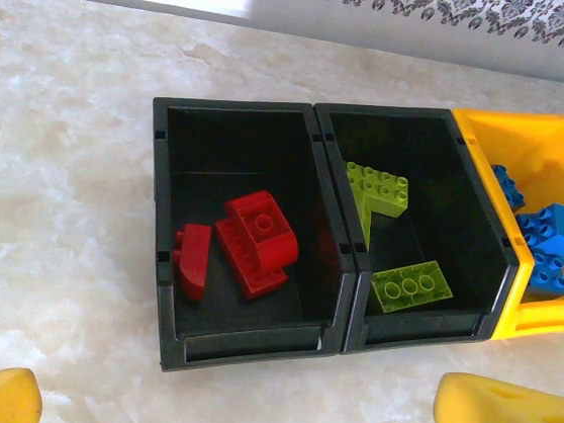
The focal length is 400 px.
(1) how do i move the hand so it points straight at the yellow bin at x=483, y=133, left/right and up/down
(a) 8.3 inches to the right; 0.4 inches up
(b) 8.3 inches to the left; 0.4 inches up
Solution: (a) 8.3 inches to the right; 0.4 inches up
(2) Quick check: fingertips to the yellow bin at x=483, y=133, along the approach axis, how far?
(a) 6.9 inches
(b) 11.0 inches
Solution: (b) 11.0 inches
